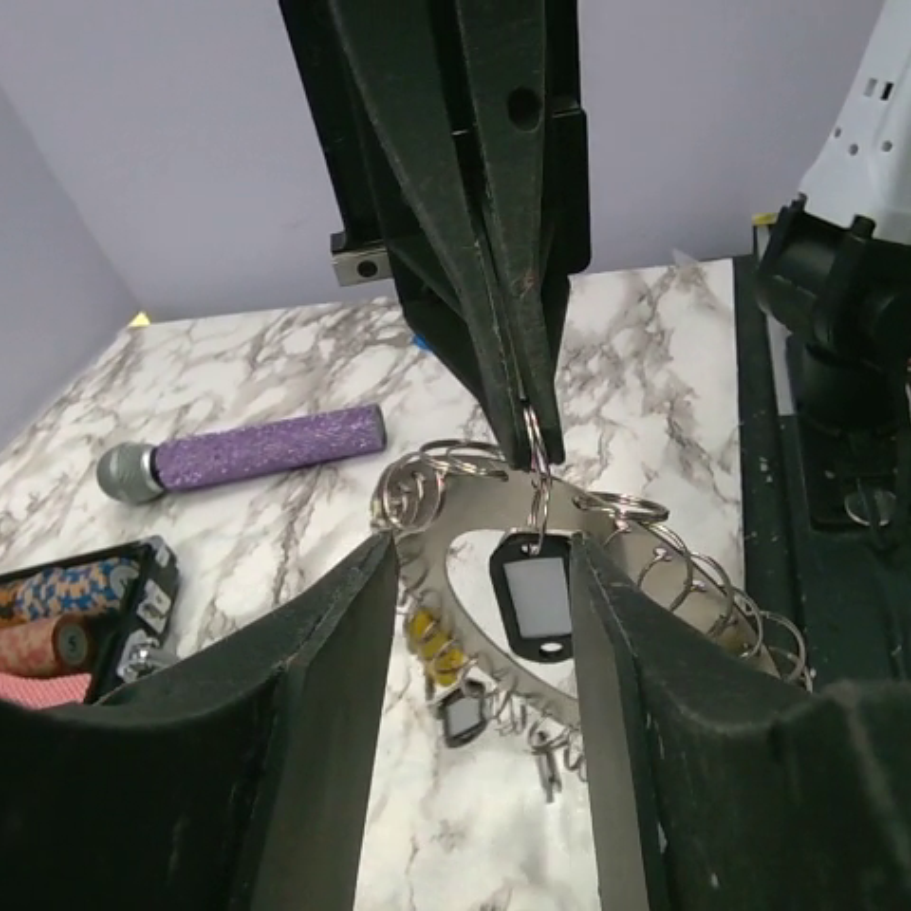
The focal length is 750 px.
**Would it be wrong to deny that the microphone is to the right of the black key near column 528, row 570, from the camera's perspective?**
no

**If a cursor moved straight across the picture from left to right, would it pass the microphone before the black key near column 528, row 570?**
yes

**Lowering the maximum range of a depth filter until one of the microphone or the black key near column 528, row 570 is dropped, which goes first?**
the microphone

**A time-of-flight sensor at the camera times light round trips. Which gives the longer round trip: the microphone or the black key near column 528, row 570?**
the microphone

